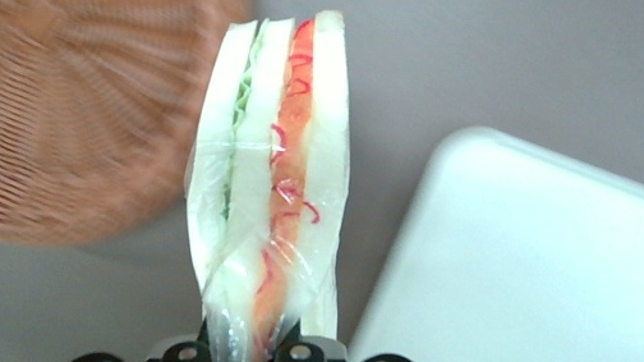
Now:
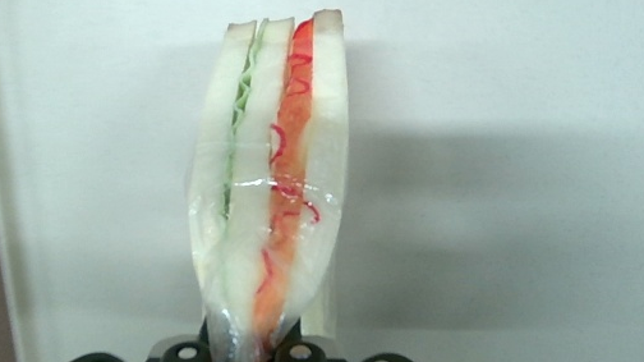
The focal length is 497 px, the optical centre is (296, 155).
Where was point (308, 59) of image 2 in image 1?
moved
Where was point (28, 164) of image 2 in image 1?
[413, 258]
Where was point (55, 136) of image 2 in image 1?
[443, 248]
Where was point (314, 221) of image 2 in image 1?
moved
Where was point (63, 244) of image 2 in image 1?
[406, 317]
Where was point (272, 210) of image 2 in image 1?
moved
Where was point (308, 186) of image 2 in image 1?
moved
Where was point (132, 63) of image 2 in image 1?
[523, 224]
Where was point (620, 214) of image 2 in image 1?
out of view
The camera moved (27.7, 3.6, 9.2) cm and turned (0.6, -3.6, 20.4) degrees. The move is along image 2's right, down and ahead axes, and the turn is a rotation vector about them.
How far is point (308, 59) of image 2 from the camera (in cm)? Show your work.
Match in image 1: it moved, so can't triangulate
Depth by eye: about 17.5 cm
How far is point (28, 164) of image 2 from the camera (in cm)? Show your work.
Match in image 1: (413, 258)
Lens distortion: small
Corrected for the turn = (413, 258) rotated by (-0.6, 3.6, -20.4) degrees = (476, 211)
Parallax in x = 476 - 28 = 448 px
Pixels from centre = 476 - 296 = 180 px
Depth = (focal length * move right - pixels from centre * move ahead) / parallax = (497 * 27.7 - 180 * 9.2) / 448 = (13766.9 - 1656) / 448 = 12110.9 / 448 = 27.0 cm
